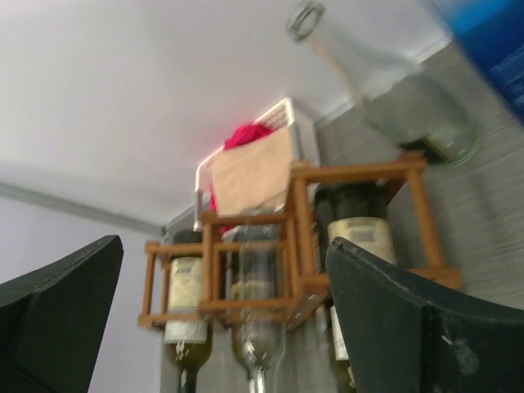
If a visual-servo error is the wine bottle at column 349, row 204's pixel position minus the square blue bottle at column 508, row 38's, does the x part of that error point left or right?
left

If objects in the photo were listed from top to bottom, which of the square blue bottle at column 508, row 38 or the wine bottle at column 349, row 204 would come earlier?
the square blue bottle

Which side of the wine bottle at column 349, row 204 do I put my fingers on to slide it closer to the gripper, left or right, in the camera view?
right

